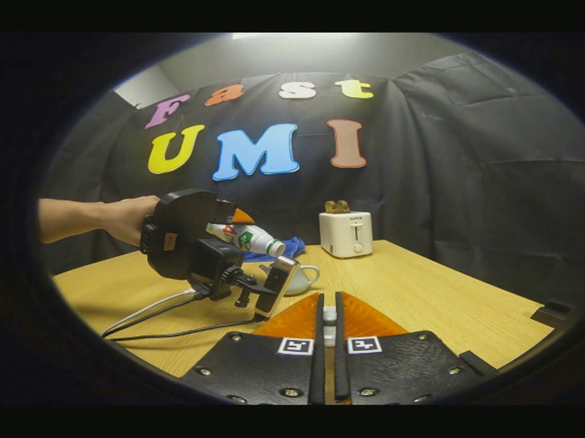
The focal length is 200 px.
### Based on this photo, what's the distance between the blue cloth near (292, 246) and the white toaster near (345, 234) in meters? Answer in a sentence.
The actual distance between the blue cloth near (292, 246) and the white toaster near (345, 234) is close to 0.188 m.

### the depth at the white toaster near (345, 234) in meters? Answer in a sentence.
The distance between the lens and the white toaster near (345, 234) is 0.540 m.

### Between the partly hidden teapot near (302, 278) and the blue cloth near (292, 246), which is at greater depth? Answer in a sentence.
Between the partly hidden teapot near (302, 278) and the blue cloth near (292, 246), the greater distance from the camera belongs to the blue cloth.

### Tell me the distance between the camera and the teapot lid near (329, 315). I need it in meters. Answer in a sentence.
The photo places the teapot lid near (329, 315) at a depth of 0.102 m.

